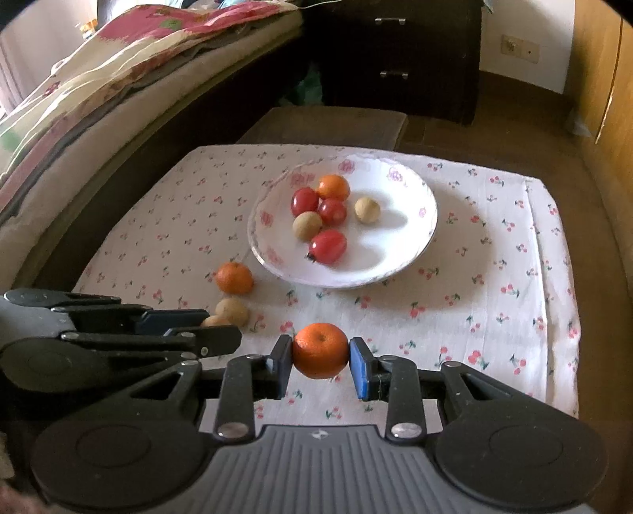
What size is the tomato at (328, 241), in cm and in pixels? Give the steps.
Real span: about 3.3 cm
Opposite edges: (321, 263), (333, 229)
Span in the image = sqrt((333 - 321)^2 + (263 - 229)^2) = 36 px
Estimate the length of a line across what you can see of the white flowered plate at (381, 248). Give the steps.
Real span: about 18.3 cm
Opposite edges: (248, 236), (437, 209)
Span in the image = sqrt((437 - 248)^2 + (236 - 209)^2) = 191 px
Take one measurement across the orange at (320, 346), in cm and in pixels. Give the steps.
Real span: about 2.8 cm
Opposite edges: (320, 323), (320, 378)
Span in the image = 378 - 323 = 55 px
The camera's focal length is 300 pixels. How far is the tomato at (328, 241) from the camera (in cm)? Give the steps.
Depth = focal length * real span / span in the image = 300 * 3.3 / 36 = 27.5 cm
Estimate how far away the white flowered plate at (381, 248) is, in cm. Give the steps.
Depth = focal length * real span / span in the image = 300 * 18.3 / 191 = 28.7 cm
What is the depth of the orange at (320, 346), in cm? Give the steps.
Depth = focal length * real span / span in the image = 300 * 2.8 / 55 = 15.3 cm
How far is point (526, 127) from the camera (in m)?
0.821
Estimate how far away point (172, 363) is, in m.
0.109
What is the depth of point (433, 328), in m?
0.231
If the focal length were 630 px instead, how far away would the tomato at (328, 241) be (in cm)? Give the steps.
Depth = focal length * real span / span in the image = 630 * 3.3 / 36 = 57.8 cm
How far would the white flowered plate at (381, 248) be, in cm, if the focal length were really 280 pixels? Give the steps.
Depth = focal length * real span / span in the image = 280 * 18.3 / 191 = 26.8 cm
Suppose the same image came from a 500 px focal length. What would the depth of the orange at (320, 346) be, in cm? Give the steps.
Depth = focal length * real span / span in the image = 500 * 2.8 / 55 = 25.5 cm
